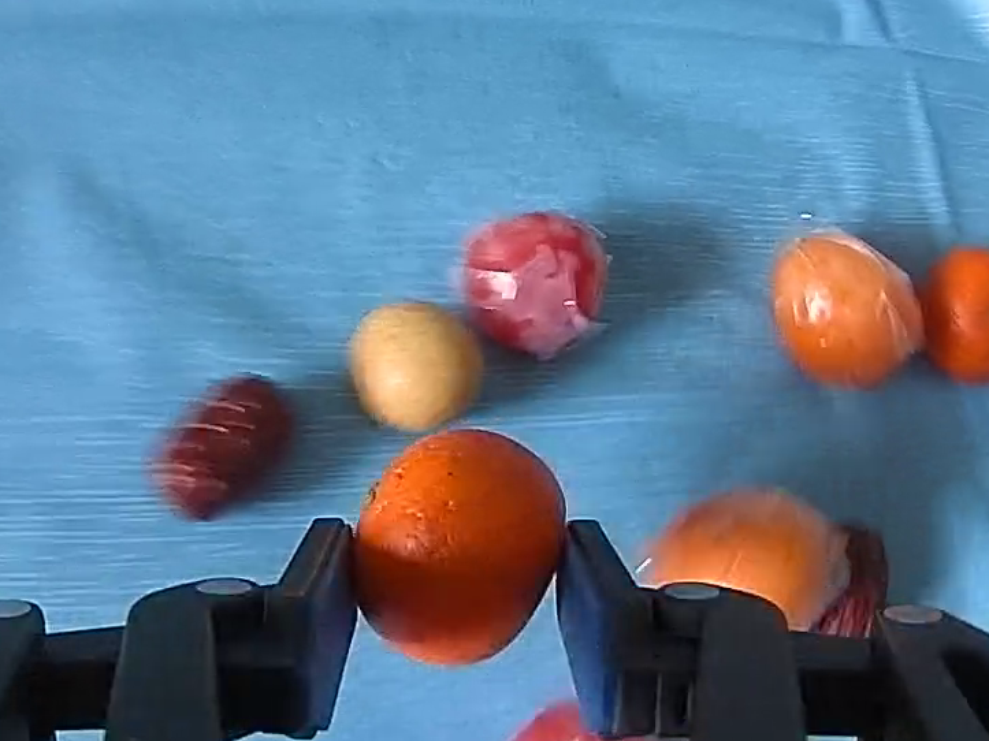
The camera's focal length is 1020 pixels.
Query: After turning the picture upside down, would the dark red ribbed fruit seen at x=226, y=446 end up nearer the bottom edge than the bare orange seen at x=981, y=312?
Result: no
Query: Trimming the image upward from its lower edge, which of the dark red ribbed fruit seen at x=226, y=446 or the wrapped orange seen at x=844, y=309 is the first to be trimmed off?
Result: the dark red ribbed fruit
Query: Which direction, left or right, would a camera pan that heads away from the dark red ribbed fruit seen at x=226, y=446?
Result: right
Query: If someone accidentally deleted half the image and the dark red ribbed fruit seen at x=226, y=446 survived, which half went, left or right?
Result: right
Query: In the camera image, which one lacks the other on its right side: the bare orange seen at x=981, y=312 or the tan fruit seen at x=417, y=364?
Result: the bare orange
Query: To nest the wrapped orange seen at x=844, y=309 onto the tan fruit seen at x=417, y=364, which horizontal direction must the wrapped orange seen at x=844, y=309 move as the camera sees it: left or right?
Result: left
